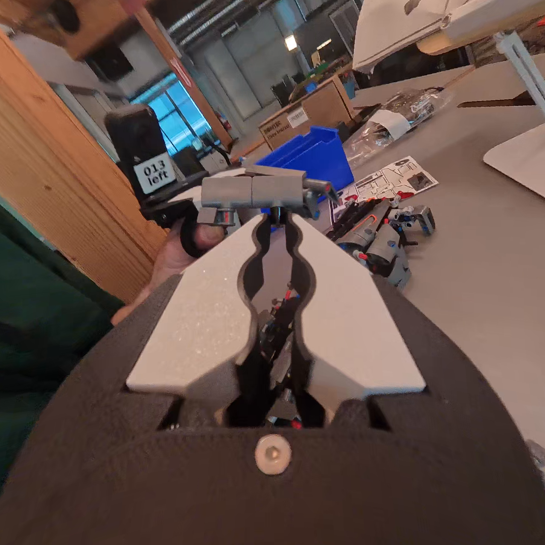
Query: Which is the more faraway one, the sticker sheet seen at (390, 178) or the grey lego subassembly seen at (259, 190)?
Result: The sticker sheet.
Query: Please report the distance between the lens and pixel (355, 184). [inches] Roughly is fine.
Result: 22 inches.
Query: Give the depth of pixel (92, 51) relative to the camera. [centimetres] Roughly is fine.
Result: 434 centimetres.
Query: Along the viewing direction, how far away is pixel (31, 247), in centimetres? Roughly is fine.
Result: 35 centimetres.
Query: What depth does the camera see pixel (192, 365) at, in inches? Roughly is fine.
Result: 3 inches.
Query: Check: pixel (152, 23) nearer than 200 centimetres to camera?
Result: No.
